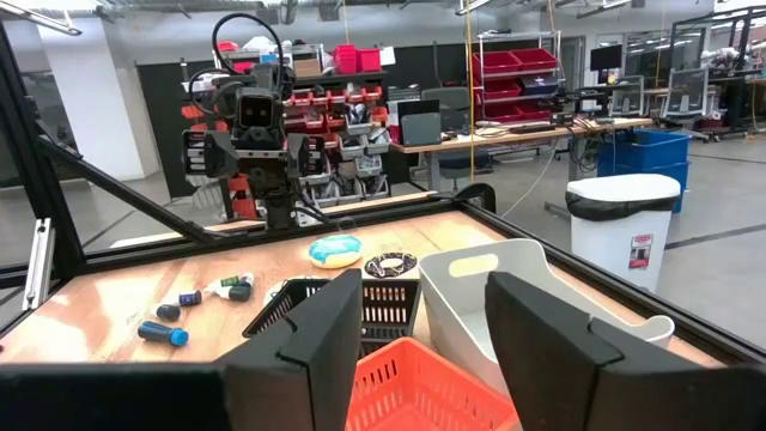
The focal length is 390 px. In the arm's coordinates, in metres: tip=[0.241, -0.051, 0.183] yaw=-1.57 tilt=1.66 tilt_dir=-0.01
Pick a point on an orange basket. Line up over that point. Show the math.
Orange basket: at (415, 394)
Spot straight below the gripper: below the picture
Gap right in the picture: about -0.005 m
Gap up in the picture: about 0.149 m
Picture right, in the arm's axes = (cos(yaw), sin(yaw)) = (cos(-1.57), sin(-1.57)) = (0.001, -1.000)
Picture up, in the arm's axes = (-sin(yaw), cos(yaw)) = (1.000, 0.001)
Move = gap right * picture right + gap up * picture up = -0.005 * (0.001, -1.000) + 0.149 * (1.000, 0.001) = (0.149, 0.005) m
Target = tip + move = (0.241, -0.051) + (0.149, 0.005) = (0.390, -0.046) m
Length of the move = sqrt(0.149^2 + 0.005^2) = 0.149 m
Lined up to begin with (within 0.02 m)? 0.149 >= 0.02, so no
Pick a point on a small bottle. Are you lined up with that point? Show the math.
Small bottle: at (152, 331)
Spot straight below the gripper: below the picture
Gap right in the picture: about -0.291 m
Gap up in the picture: about 0.280 m
Picture right, in the arm's axes = (cos(yaw), sin(yaw)) = (cos(-1.57), sin(-1.57)) = (0.001, -1.000)
Picture up, in the arm's axes = (-sin(yaw), cos(yaw)) = (1.000, 0.001)
Move = gap right * picture right + gap up * picture up = -0.291 * (0.001, -1.000) + 0.280 * (1.000, 0.001) = (0.280, 0.291) m
Target = tip + move = (0.241, -0.051) + (0.280, 0.291) = (0.521, 0.240) m
Length of the move = sqrt(0.280^2 + 0.291^2) = 0.404 m
Lined up (within 0.02 m)? 0.404 >= 0.02, so no
